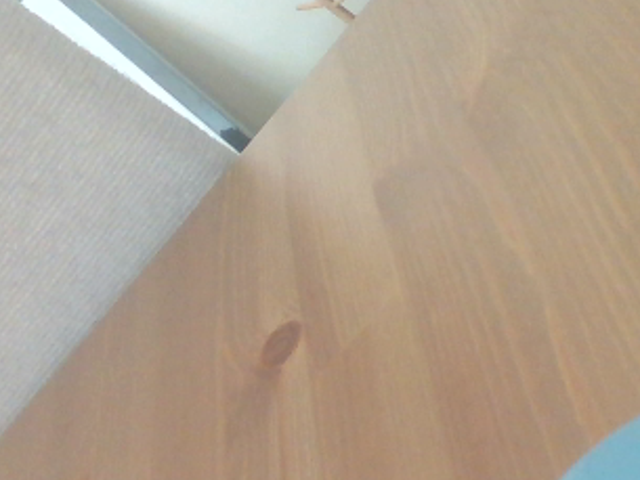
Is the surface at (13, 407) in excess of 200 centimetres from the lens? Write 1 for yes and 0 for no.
0

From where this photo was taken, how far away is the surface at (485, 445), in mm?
approx. 322 millimetres

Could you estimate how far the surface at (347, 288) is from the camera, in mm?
approx. 440 millimetres

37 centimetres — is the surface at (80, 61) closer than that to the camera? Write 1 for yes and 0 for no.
0

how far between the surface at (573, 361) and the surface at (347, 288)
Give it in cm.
approx. 14.0 centimetres

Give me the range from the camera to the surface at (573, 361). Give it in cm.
approx. 31.2 centimetres

